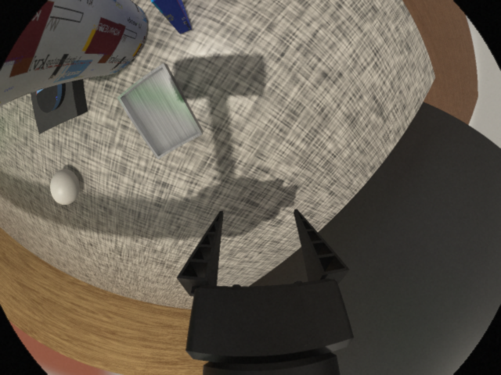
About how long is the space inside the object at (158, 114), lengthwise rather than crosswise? 6.2 cm
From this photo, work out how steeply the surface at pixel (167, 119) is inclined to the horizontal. 0 deg
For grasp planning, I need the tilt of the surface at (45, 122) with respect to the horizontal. 0 deg
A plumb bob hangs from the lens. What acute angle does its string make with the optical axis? 39 deg
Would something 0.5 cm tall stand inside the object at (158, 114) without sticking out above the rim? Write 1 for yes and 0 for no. 1
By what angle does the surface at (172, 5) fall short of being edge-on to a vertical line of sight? 0 deg
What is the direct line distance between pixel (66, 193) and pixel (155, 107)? 13.3 cm
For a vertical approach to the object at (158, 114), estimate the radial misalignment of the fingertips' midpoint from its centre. 12.4 cm
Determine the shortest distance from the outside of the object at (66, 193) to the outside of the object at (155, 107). 10.2 cm
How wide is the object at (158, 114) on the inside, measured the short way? 4.2 cm
